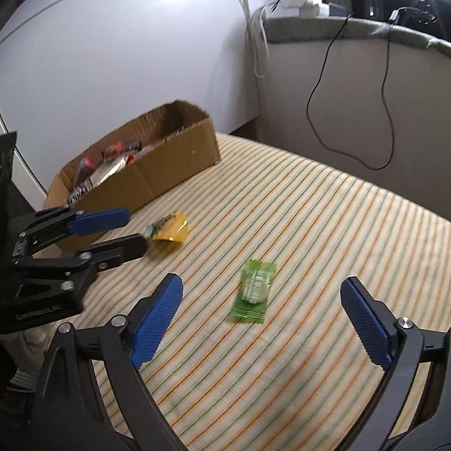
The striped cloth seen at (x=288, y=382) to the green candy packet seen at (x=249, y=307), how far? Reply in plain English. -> About 0.062 m.
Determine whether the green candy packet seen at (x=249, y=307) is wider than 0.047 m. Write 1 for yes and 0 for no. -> 0
